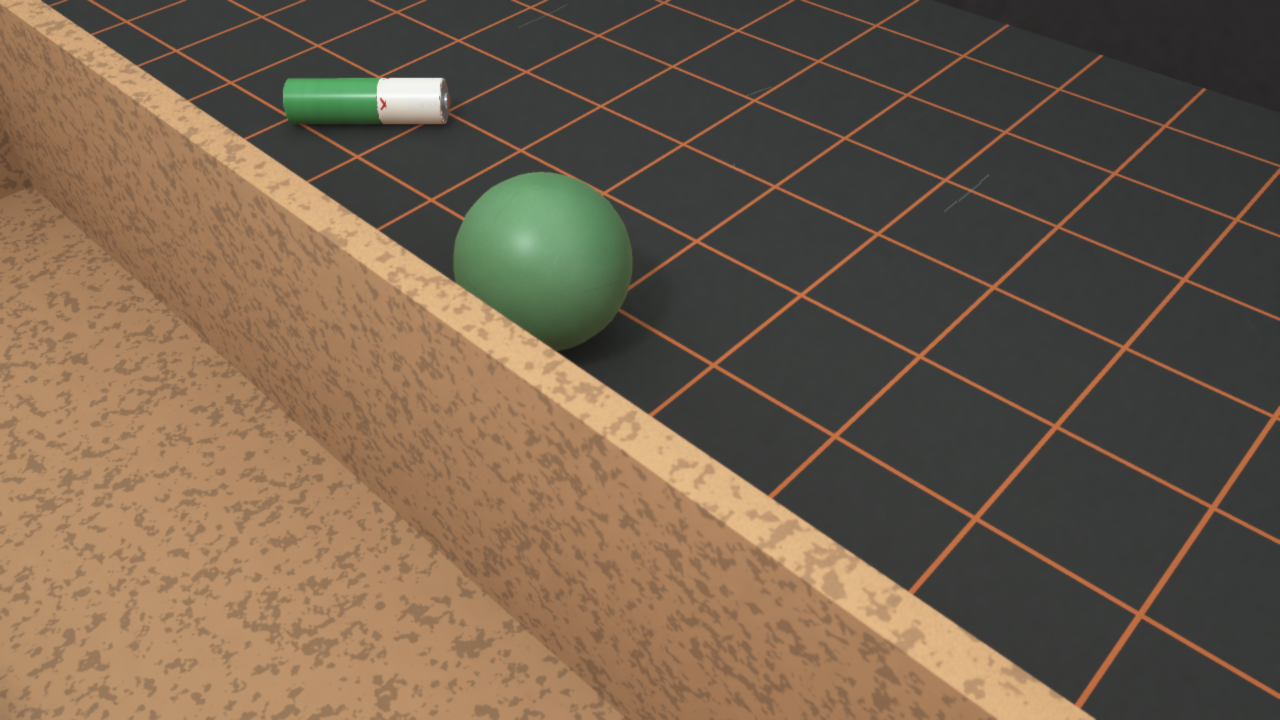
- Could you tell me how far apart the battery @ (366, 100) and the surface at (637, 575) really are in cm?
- 23.0 centimeters
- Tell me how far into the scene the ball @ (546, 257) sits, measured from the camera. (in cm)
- 24.1 centimeters
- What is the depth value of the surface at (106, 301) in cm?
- 28.4 centimeters
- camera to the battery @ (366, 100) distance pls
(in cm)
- 34.3 centimeters
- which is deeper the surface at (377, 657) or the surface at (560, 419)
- the surface at (377, 657)
